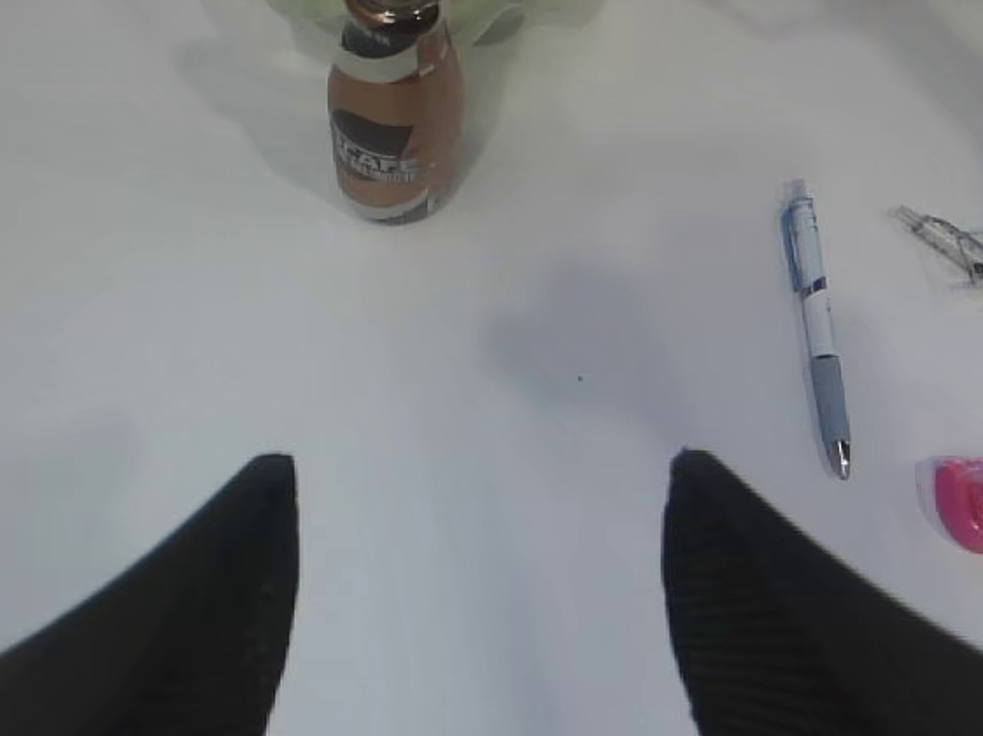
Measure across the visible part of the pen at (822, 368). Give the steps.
Physical size ≈ 14.8 cm
Edges: (793, 185), (840, 477)
Size in pixels = sqrt((840 - 793)^2 + (477 - 185)^2) = 296 px
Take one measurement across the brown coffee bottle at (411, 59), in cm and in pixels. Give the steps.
Physical size ≈ 4.6 cm
Edges: (335, 59), (456, 59)
Size in pixels = 456 - 335 = 121 px
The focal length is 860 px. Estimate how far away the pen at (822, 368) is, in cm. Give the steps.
Distance = focal length * physical size / size in pixels = 860 * 14.8 / 296 = 43.0 cm
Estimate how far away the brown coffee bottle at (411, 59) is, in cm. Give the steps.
Distance = focal length * physical size / size in pixels = 860 * 4.6 / 121 = 32.7 cm
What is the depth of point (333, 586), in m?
0.353
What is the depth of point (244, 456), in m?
0.370
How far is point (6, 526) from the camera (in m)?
0.352
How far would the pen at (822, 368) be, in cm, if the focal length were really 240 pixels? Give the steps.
Distance = focal length * physical size / size in pixels = 240 * 14.8 / 296 = 12.0 cm
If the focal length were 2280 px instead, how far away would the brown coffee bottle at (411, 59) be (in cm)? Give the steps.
Distance = focal length * physical size / size in pixels = 2280 * 4.6 / 121 = 86.7 cm
